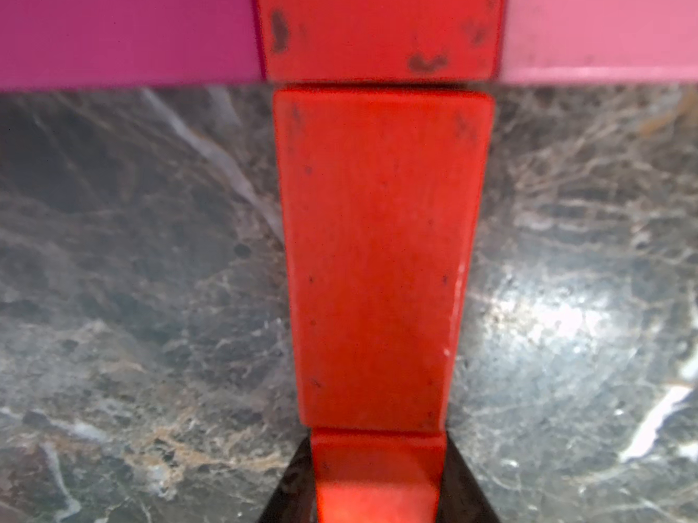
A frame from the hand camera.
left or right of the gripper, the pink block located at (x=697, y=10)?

right

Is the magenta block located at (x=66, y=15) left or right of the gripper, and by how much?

0.039 metres to the left

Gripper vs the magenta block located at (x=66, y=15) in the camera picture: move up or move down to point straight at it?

up

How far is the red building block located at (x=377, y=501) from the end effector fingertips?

0.014 metres

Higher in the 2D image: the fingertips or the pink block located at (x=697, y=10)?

the pink block located at (x=697, y=10)

